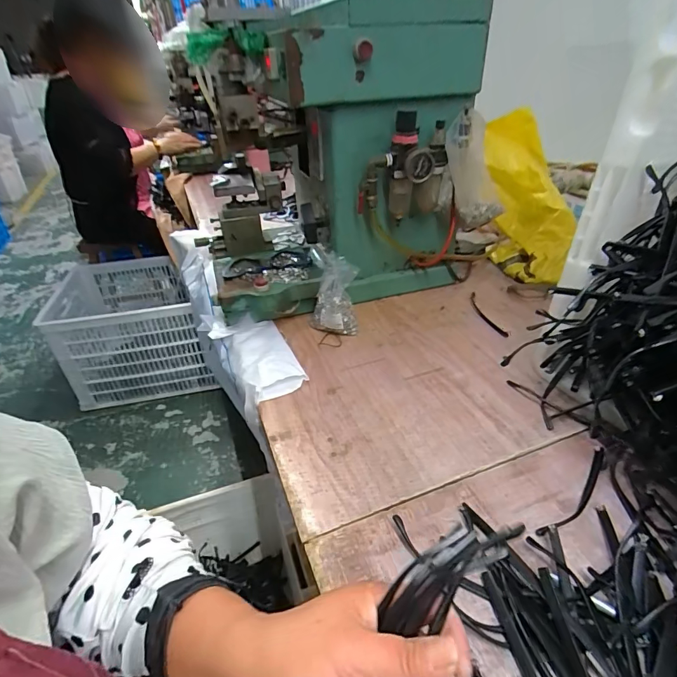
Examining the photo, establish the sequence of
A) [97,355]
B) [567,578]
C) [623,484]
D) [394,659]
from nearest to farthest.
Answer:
[394,659] < [567,578] < [623,484] < [97,355]

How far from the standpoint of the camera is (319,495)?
0.421 m

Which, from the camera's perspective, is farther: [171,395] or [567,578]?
[171,395]

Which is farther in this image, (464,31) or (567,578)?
(464,31)

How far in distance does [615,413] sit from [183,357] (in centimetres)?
143.2

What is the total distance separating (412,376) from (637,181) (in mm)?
323

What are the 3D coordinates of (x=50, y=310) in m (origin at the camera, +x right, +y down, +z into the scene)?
(-1.356, -0.133, 1.967)

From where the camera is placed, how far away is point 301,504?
0.415 meters

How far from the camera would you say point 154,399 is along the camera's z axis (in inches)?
64.79

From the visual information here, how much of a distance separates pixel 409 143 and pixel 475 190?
0.393 feet

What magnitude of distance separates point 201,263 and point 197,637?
0.831 metres

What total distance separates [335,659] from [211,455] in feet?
4.322

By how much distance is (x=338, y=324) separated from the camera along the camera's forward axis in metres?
0.637

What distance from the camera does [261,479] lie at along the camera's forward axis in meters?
0.947

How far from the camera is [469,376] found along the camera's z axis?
564 mm

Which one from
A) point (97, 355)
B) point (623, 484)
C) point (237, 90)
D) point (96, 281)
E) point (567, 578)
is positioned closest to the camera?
point (567, 578)

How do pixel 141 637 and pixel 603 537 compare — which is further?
pixel 603 537

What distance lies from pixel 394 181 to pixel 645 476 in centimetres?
47.3

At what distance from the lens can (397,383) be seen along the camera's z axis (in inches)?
21.58

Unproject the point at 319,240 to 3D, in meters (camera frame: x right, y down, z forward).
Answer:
(-0.036, -0.183, 0.778)

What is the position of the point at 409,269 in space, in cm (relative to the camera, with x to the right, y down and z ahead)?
(12.8, -12.4, 75.2)

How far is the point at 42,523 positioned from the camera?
0.772ft

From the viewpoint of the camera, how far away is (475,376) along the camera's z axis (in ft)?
1.848
